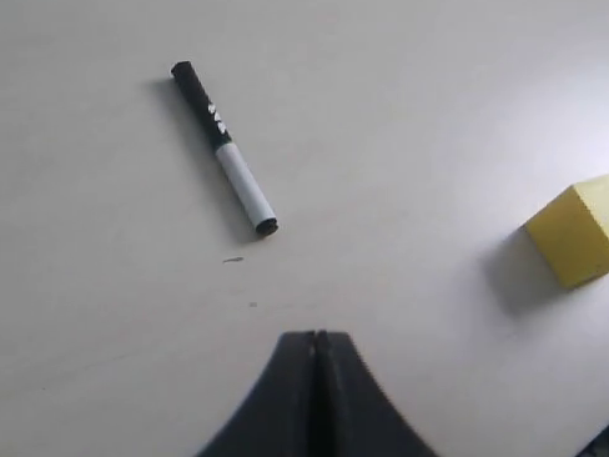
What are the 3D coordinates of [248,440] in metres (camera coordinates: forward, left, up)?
(0.079, 0.007, -0.027)

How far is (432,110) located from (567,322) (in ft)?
0.660

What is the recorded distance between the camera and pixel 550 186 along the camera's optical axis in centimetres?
51.6

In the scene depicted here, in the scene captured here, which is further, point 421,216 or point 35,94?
point 421,216

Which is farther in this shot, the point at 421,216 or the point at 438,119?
the point at 438,119

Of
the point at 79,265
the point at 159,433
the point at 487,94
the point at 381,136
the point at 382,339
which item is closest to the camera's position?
the point at 159,433

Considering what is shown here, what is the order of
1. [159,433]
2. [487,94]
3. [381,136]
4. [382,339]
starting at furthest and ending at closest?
[487,94] → [381,136] → [382,339] → [159,433]

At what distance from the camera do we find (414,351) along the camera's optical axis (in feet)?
1.314

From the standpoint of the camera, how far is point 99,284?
361 millimetres

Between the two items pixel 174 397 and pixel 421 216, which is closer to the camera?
pixel 174 397

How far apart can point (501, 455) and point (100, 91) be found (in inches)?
13.96

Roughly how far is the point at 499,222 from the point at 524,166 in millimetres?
71

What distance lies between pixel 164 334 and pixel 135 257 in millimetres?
51

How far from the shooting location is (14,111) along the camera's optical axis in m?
0.400

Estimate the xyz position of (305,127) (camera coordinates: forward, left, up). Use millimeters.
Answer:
(468, -1, 77)

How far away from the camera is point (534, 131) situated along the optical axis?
0.546 m

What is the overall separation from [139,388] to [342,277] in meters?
0.147

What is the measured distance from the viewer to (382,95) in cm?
51.0

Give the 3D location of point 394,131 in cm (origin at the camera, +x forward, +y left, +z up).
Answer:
(49.4, -7.3, 7.8)

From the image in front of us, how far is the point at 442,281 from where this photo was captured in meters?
0.435

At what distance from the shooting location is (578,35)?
644mm

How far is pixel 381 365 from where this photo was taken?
0.388 meters

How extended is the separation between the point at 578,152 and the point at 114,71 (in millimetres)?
399
